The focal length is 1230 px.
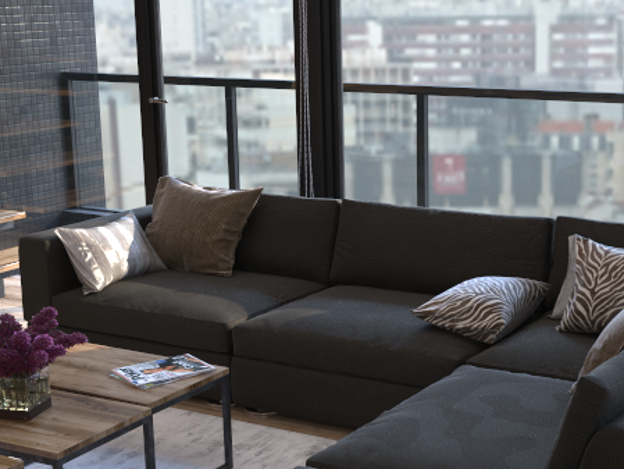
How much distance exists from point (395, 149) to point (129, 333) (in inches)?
59.3

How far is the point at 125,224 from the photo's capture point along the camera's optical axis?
530cm

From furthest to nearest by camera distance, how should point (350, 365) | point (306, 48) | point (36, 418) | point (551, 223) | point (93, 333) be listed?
1. point (306, 48)
2. point (93, 333)
3. point (551, 223)
4. point (350, 365)
5. point (36, 418)

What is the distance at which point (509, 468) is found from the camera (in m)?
3.11

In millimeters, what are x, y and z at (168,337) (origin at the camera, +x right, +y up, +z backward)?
(-545, -395, -4777)

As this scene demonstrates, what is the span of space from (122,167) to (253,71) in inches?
38.9

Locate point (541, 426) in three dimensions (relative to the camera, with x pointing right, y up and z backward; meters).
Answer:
(0.64, -0.53, -3.38)

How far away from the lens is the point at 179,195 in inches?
214

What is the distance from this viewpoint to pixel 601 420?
281 centimetres

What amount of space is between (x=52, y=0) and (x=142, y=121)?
0.83 meters

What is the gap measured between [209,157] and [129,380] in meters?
2.41

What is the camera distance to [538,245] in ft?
15.3

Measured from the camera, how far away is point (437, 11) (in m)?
5.36

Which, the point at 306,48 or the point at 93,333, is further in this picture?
the point at 306,48

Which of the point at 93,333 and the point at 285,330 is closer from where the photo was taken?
the point at 285,330

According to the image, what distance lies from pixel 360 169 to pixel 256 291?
1.00 m

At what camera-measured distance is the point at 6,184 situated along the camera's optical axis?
699cm

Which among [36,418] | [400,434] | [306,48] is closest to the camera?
[400,434]

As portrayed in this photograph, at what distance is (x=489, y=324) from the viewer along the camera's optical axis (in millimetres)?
4202

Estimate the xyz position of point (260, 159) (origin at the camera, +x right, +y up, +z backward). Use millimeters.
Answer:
(-246, 363, -6023)

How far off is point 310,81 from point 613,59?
145 cm

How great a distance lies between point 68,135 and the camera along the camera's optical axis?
21.9 ft

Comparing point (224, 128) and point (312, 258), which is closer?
point (312, 258)
